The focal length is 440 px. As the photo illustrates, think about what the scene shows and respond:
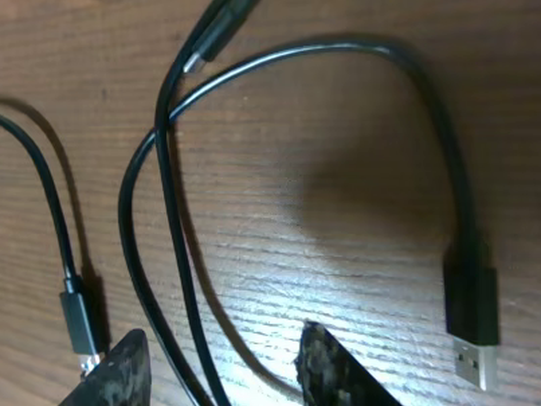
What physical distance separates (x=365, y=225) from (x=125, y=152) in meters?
0.095

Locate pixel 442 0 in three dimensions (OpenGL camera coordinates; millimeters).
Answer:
(50, 59, -136)

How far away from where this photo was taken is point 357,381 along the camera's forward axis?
7.1 cm

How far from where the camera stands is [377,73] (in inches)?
5.58

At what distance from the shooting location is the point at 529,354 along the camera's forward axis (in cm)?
13.3

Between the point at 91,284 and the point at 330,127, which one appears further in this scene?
the point at 91,284

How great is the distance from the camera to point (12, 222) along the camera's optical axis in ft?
0.615

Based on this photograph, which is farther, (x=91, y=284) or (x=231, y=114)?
(x=91, y=284)

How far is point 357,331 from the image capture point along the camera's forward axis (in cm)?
14.6

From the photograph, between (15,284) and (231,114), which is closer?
(231,114)

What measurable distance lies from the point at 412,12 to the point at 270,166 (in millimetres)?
63

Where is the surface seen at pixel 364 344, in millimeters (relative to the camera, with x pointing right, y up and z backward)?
(30, -46, -146)

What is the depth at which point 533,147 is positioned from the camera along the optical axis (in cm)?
13.1

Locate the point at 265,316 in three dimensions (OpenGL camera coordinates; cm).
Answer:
(-0.2, -4.0, -15.5)

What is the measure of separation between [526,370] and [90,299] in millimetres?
154

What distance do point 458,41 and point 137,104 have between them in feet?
0.363

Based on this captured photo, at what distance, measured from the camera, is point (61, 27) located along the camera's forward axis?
0.574 ft

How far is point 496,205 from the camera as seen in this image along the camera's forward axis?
0.441ft

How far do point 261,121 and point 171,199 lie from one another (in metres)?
0.044

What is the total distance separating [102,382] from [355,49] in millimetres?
121

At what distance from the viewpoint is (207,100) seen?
15.8 cm
